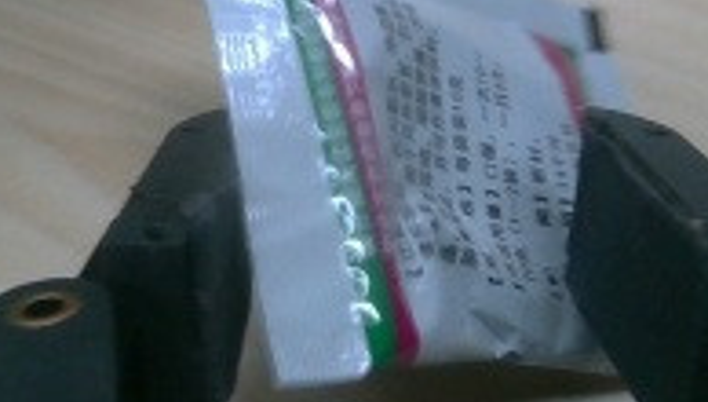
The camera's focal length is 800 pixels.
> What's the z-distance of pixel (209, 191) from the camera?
3.1 inches.
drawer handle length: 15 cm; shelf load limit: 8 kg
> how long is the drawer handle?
15 cm
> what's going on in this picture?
a dark gripper is holding a pale, shiny packet with green and pink stripes and printed text, above a light wood-look surface.
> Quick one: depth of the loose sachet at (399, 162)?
3.5 inches.
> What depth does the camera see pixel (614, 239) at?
3.4 inches.
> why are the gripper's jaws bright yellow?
they aren't yellow, the jaws are dark, close to black.
